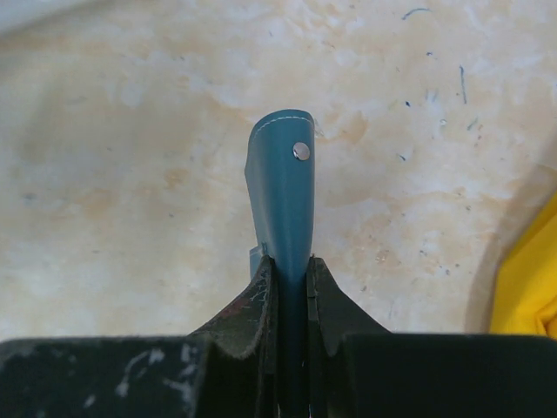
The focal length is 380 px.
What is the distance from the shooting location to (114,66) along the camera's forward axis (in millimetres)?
230

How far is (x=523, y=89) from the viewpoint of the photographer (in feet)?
0.760

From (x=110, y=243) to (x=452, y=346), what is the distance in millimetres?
229

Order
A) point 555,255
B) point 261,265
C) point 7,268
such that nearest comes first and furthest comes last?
point 261,265
point 555,255
point 7,268

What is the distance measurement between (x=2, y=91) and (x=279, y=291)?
0.731ft

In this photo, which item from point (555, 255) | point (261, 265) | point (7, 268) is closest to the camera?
point (261, 265)

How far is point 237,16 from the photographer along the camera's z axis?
23.1 centimetres

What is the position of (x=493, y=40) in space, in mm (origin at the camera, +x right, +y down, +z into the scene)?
(139, -109, 232)

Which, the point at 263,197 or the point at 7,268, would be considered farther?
the point at 7,268

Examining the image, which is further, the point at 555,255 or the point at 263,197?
the point at 555,255

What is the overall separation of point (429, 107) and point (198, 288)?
0.182 meters

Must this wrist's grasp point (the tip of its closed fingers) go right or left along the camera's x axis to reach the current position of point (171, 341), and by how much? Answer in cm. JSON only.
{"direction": "left", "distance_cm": 1.8}

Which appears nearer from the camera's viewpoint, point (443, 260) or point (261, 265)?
point (261, 265)

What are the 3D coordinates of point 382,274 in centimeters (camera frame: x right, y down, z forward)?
(6.5, 4.1, 23.0)

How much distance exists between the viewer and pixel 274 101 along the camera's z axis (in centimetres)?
23.1

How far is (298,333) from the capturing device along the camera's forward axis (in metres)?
0.103

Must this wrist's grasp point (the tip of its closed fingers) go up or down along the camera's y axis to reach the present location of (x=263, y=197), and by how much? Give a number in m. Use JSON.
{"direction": "up", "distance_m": 0.026}

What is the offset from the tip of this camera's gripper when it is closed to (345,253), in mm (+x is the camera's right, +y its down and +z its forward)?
(33, 6, 82)

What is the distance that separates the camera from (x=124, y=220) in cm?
23.0

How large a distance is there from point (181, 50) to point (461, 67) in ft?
0.575

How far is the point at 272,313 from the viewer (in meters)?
0.092

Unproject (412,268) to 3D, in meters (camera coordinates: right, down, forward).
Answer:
(0.085, 0.037, 0.230)

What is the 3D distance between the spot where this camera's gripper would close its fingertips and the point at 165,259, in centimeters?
11.1

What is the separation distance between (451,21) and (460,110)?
0.057m

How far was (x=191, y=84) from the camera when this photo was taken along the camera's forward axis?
23.1 centimetres

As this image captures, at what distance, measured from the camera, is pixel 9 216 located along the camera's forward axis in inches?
9.04

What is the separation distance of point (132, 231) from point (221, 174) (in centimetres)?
6.2
